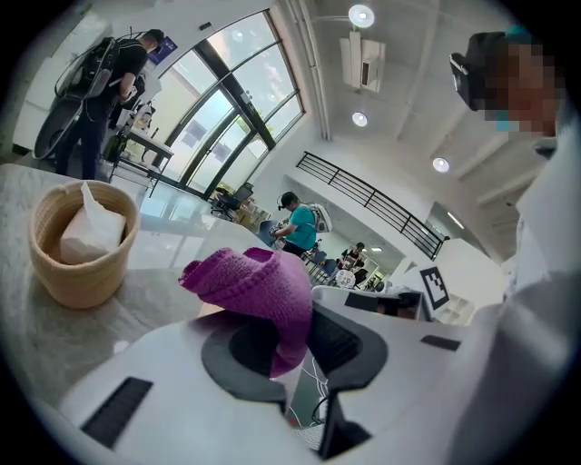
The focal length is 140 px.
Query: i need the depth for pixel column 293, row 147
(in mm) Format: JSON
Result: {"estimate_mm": 4679}
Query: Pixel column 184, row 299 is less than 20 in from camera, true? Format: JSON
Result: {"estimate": true}
